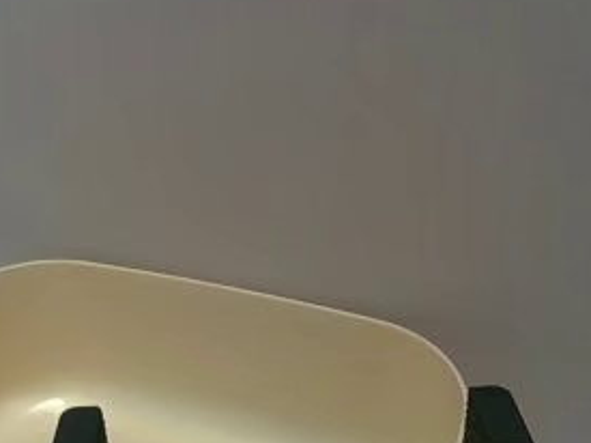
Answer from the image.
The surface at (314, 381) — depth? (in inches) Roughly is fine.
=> 15 in from the camera.
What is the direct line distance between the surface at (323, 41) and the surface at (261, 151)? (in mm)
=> My estimate is 56 mm.
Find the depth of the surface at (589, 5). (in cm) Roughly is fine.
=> Around 28 cm.
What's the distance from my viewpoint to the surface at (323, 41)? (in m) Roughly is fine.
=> Estimated at 0.32 m.
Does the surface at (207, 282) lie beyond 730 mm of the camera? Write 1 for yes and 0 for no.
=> 0
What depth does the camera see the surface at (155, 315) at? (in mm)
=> About 400 mm.
